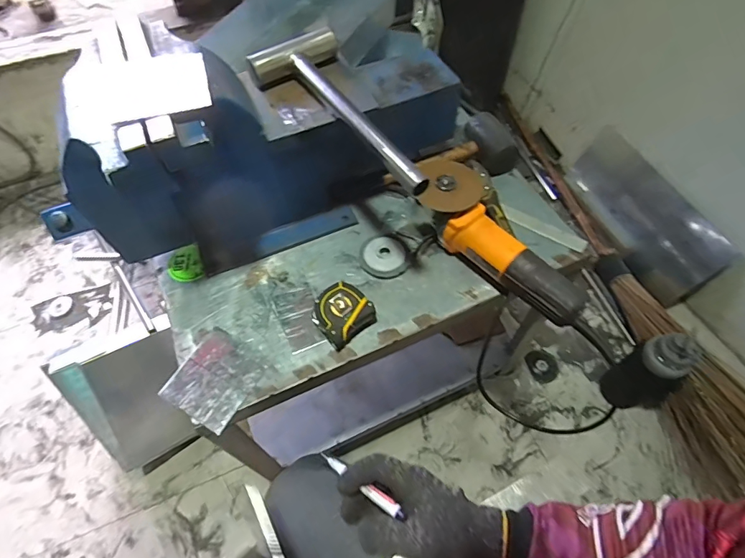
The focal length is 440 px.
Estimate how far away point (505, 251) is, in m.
0.570
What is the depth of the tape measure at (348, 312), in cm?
58.6
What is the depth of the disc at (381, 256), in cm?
65.2
